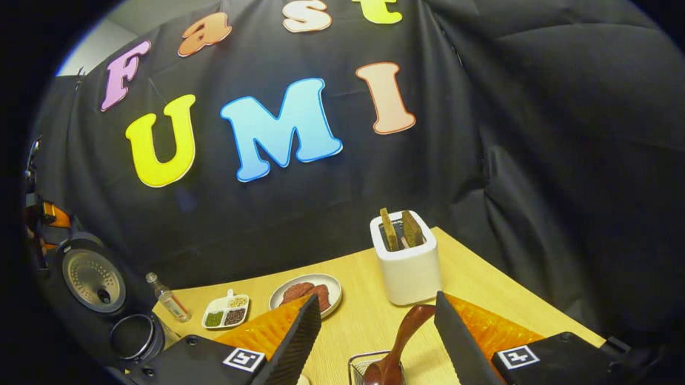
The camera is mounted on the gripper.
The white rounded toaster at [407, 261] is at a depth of 41.5 cm.
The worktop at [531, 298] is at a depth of 31.5 cm.
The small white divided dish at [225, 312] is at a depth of 54.8 cm.
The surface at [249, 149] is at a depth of 72.9 cm.
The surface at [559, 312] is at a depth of 24.2 cm.
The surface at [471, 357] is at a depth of 6.4 cm.
